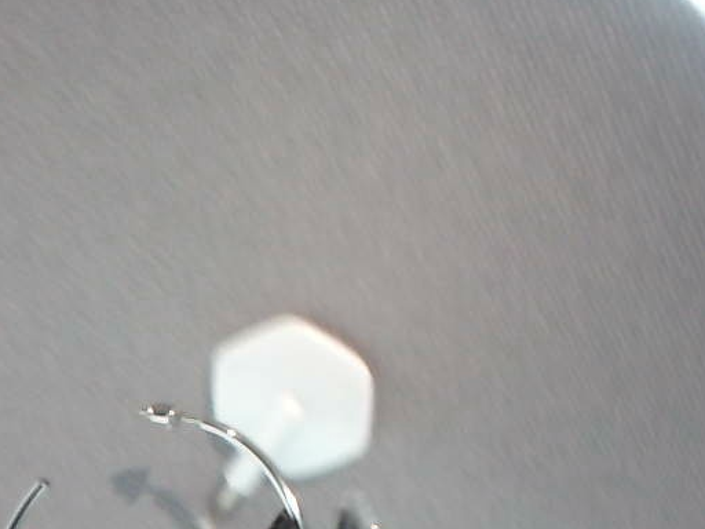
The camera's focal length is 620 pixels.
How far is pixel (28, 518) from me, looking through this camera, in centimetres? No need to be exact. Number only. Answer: 14
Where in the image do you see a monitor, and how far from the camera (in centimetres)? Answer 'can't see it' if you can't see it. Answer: can't see it
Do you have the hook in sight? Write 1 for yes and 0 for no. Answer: 1
